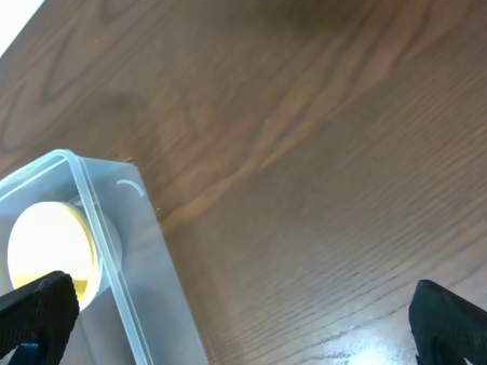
The left/right gap between the gripper fingers and the container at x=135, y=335 measures 8.1 centimeters left.
In the gripper's forward direction, the gap from the tips to the container measures 12.4 centimeters.
